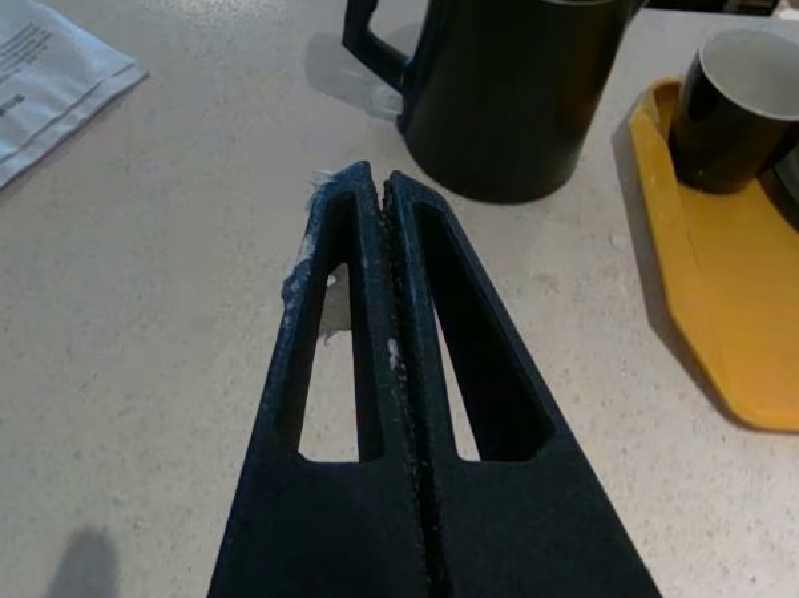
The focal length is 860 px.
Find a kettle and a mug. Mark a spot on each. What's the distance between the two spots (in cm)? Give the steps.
Kettle: pixel (519, 39), depth: about 52.5 cm
Mug: pixel (743, 106), depth: about 57.6 cm
Difference in the image plane: about 17.0 cm
Depth difference = 57.6 - 52.5 = 5.1 cm
Distance = sqrt(difference in the image plane^2 + depth difference^2) = sqrt(17.0^2 + 5.1^2) = 17.7 cm
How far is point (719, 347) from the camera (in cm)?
57.2
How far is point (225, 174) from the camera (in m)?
0.639
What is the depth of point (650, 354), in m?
0.566
